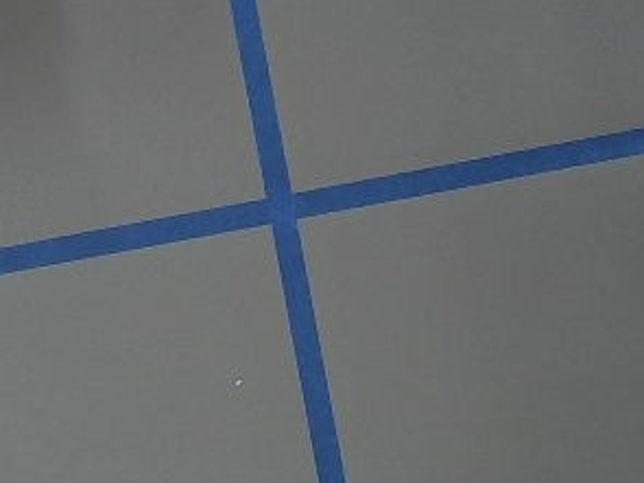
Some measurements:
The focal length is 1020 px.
What's the range from the camera to pixel (363, 219) (cm)? Roughly is fine. Answer in a sentence.
Answer: I'd estimate 39 centimetres.
What's the distance to pixel (450, 121) from the camera position (cm)? Roughly is fine. Answer in a sentence.
Answer: That's 39 centimetres.
Would you say pixel (125, 374) sits under 90 centimetres away from the camera?
Answer: Yes.
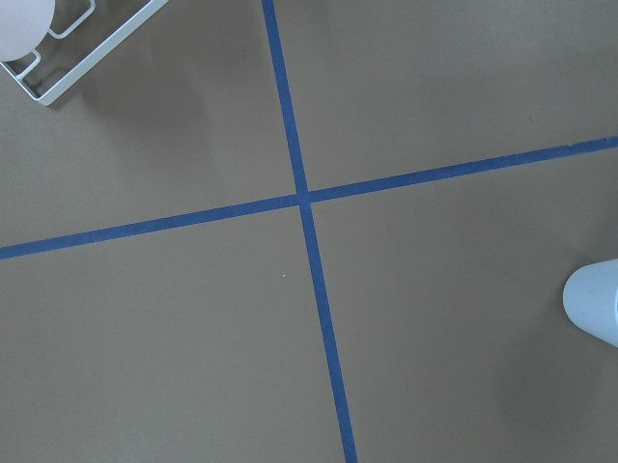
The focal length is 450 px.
What's the range from the camera to pixel (241, 144) (cm)? Roughly is fine. Answer in a sentence.
Answer: I'd estimate 39 centimetres.
What's the distance to pixel (586, 436) from the camera position (cm)? Roughly is fine. Answer in a sentence.
Answer: That's 37 centimetres.
Would you say pixel (415, 142) sits under 60 centimetres away from the camera?
Answer: Yes.
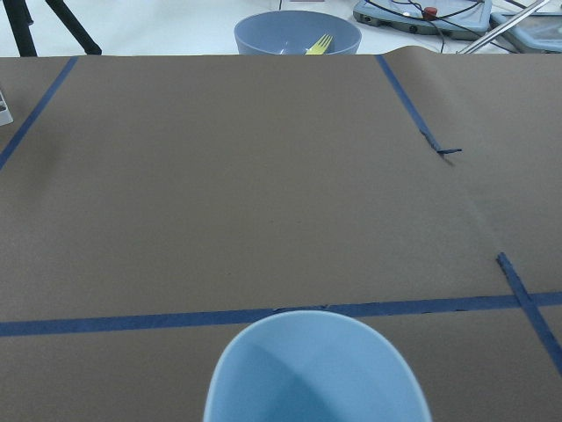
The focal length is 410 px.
What's the range from the camera to pixel (443, 173) (cm)? Roughly is fine. Answer in a sentence.
Answer: I'd estimate 37 centimetres.
What's the distance to pixel (26, 309) from the camera position (cm)? Roughly is fine. Answer in a sentence.
Answer: That's 25 centimetres.
Would you say pixel (180, 306) sits under 40 centimetres away from the camera?
Answer: Yes.
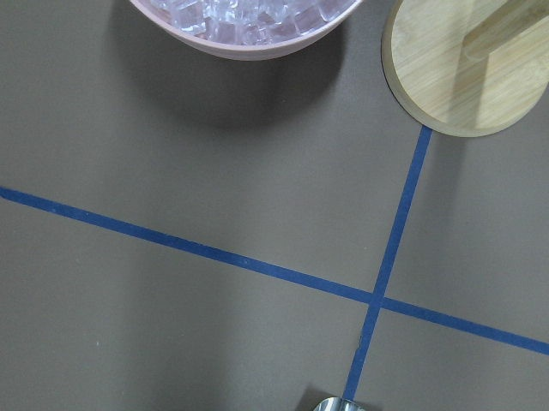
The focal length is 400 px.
What's the range from the camera to pixel (141, 384) (cm)? Roughly is fine. Answer in a sentence.
Answer: I'd estimate 34 centimetres.
What's the distance to pixel (276, 164) from the camera position (cm)? Roughly is fine. Answer in a sentence.
Answer: That's 35 centimetres.
Would you say pixel (65, 68) sits under 18 centimetres away from the camera?
Answer: No.
